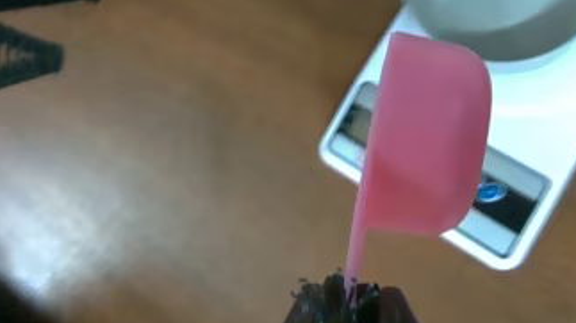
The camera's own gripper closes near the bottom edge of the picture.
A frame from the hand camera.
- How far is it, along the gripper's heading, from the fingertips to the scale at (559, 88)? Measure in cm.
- Approximately 25.2 centimeters
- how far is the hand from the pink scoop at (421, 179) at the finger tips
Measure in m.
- Approximately 0.031 meters
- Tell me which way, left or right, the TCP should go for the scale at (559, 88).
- Right
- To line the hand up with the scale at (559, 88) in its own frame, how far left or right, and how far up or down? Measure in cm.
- Right by 11.7 centimeters, then down by 6.5 centimeters
